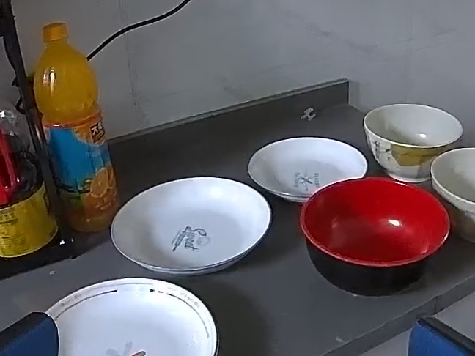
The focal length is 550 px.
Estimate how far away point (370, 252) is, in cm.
63.6
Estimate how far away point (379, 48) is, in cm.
99.8
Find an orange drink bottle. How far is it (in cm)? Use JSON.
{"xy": [73, 137], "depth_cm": 63.6}
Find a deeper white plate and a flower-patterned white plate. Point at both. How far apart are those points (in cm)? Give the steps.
Deeper white plate: at (190, 224), depth: about 72.1 cm
Flower-patterned white plate: at (133, 349), depth: about 53.3 cm
Difference across the image: about 12.5 cm
Depth difference = 72.1 - 53.3 = 18.8 cm
Total distance = sqrt(difference across the image^2 + depth difference^2) = sqrt(12.5^2 + 18.8^2) = 22.6 cm
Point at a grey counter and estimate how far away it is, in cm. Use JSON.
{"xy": [289, 327], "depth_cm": 55.6}
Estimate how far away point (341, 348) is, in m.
0.528
